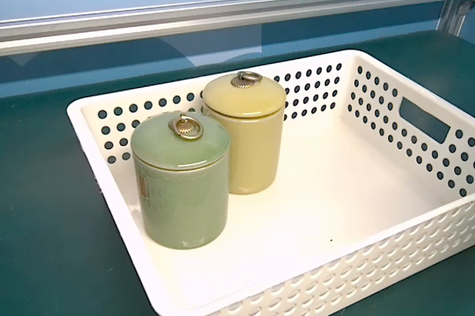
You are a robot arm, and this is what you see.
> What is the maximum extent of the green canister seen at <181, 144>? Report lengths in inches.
4.1
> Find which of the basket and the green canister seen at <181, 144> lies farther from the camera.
basket
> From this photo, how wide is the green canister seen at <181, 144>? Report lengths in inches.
2.7
